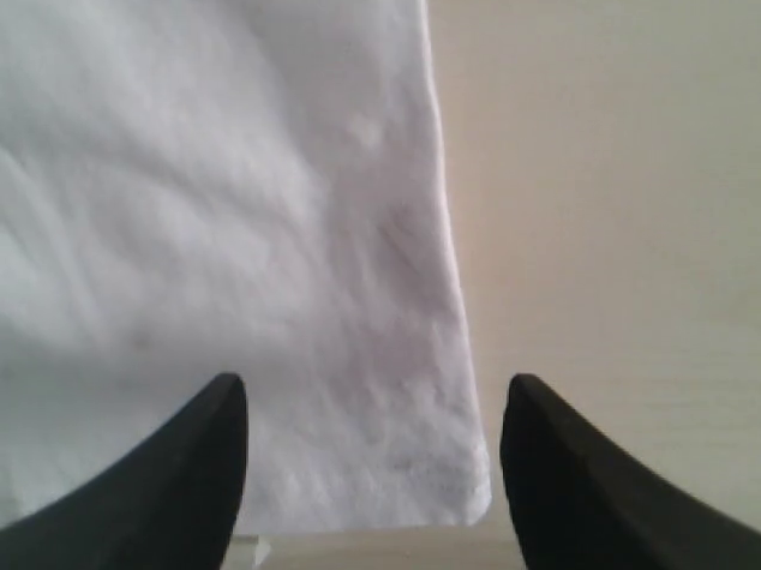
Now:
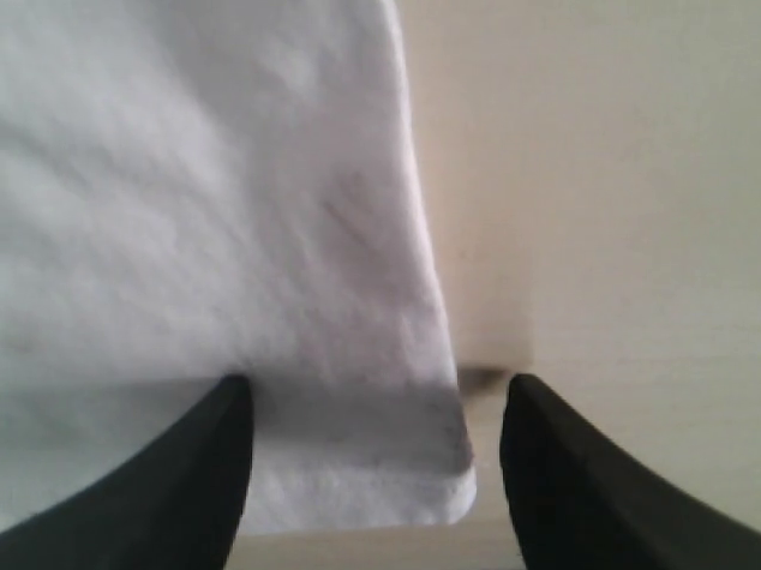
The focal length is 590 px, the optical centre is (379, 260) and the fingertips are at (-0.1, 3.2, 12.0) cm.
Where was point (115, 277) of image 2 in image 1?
[219, 290]
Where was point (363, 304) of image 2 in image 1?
[403, 313]
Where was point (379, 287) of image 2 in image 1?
[417, 299]
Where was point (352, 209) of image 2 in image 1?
[400, 234]
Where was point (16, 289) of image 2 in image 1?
[144, 295]
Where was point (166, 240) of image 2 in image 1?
[260, 260]
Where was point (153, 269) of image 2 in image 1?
[247, 283]
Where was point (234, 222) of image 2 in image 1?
[312, 247]
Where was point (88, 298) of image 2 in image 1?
[196, 306]
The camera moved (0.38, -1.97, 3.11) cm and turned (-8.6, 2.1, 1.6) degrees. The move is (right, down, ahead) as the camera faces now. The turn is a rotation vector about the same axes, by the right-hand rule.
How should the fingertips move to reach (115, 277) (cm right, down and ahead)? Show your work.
In image 1: (219, 290)
Lens distortion: small
Corrected for the turn = (219, 290) rotated by (8.6, -2.1, -1.6) degrees = (195, 206)
Disparity in x = 195 - 115 = 80 px
Pixels from centre = 195 - 379 = -184 px
Depth = (focal length * move right - pixels from centre * move ahead) / disparity = (590 * 0.38 - (-184) * 3.11) / 80 = (224.2 - (-572.24)) / 80 = 796.44 / 80 = 10.0 cm
Right of the camera = (x - centre x) * depth / focal length = (115 - 379) * 10.0 / 590 = -4.5 cm
Down from the camera = (y - centre y) * depth / focal length = (277 - 260) * 10.0 / 590 = 0.3 cm
From the fingertips = (right, down, depth) - fingertips = (-4.5, 0.3, 10.0) - (-0.1, 3.2, 12.0) = (-4.4, -2.9, -2.0) cm
Is that point where the fingertips would close? no
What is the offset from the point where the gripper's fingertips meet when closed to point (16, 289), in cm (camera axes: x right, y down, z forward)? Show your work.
In image 1: (144, 295)
Lens distortion: small
Corrected for the turn = (144, 295) rotated by (8.6, -2.1, -1.6) degrees = (118, 213)
Disparity in x = 118 - 16 = 102 px
Pixels from centre = 118 - 379 = -261 px
Depth = (focal length * move right - pixels from centre * move ahead) / disparity = (590 * 0.38 - (-261) * 3.11) / 102 = (224.2 - (-811.71)) / 102 = 1035.91 / 102 = 10.2 cm
Right of the camera = (x - centre x) * depth / focal length = (16 - 379) * 10.2 / 590 = -6.3 cm
Down from the camera = (y - centre y) * depth / focal length = (289 - 260) * 10.2 / 590 = 0.5 cm
From the fingertips = (right, down, depth) - fingertips = (-6.3, 0.5, 10.2) - (-0.1, 3.2, 12.0) = (-6.2, -2.7, -1.8) cm
Is that point where the fingertips would close? no
